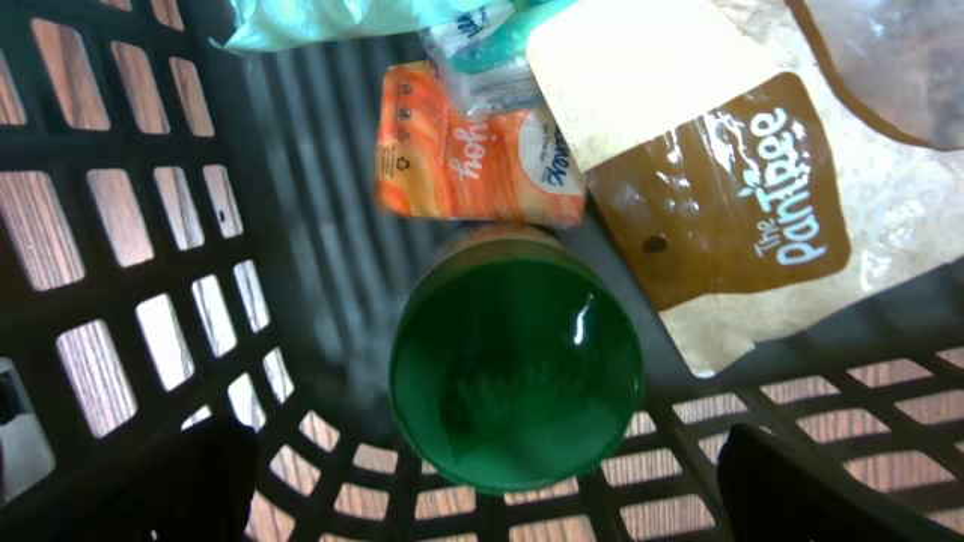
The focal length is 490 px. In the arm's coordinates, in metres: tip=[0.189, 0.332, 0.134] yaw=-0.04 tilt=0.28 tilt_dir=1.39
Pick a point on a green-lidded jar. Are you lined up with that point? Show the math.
Green-lidded jar: pixel (517, 377)
Spot straight below the gripper: (475, 383)
Error right in the image ≈ 0.011 m
Error up in the image ≈ 0.001 m
Image right, in the arm's axes = (cos(yaw), sin(yaw)) = (cos(-0.04), sin(-0.04)) = (0.999, -0.040)
Image up, in the arm's axes = (-sin(yaw), cos(yaw)) = (0.040, 0.999)
Move = error right × image right + error up × image up = 0.011 × (0.999, -0.040) + 0.001 × (0.040, 0.999) = (0.011, 0.001) m
Target = tip + move = (0.189, 0.332) + (0.011, 0.001) = (0.200, 0.333) m
Distance to move = √(0.011² + 0.001²) = 0.011 m
Lined up (within 0.02 m)? 0.011 < 0.02, so yes
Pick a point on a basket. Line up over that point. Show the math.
Basket: pixel (199, 306)
Spot straight below the gripper: (475, 383)
Error right in the image ≈ -0.084 m
Error up in the image ≈ 0.013 m
Image right, in the arm's axes = (cos(yaw), sin(yaw)) = (cos(-0.04), sin(-0.04)) = (0.999, -0.040)
Image up, in the arm's axes = (-sin(yaw), cos(yaw)) = (0.040, 0.999)
Move = error right × image right + error up × image up = -0.084 × (0.999, -0.040) + 0.013 × (0.040, 0.999) = (-0.083, 0.016) m
Target = tip + move = (0.189, 0.332) + (-0.083, 0.016) = (0.106, 0.348) m
Distance to move = √((-0.083)² + 0.016²) = 0.085 m
Lined up before the move (within 0.02 m)? 0.085 ≥ 0.02, so no
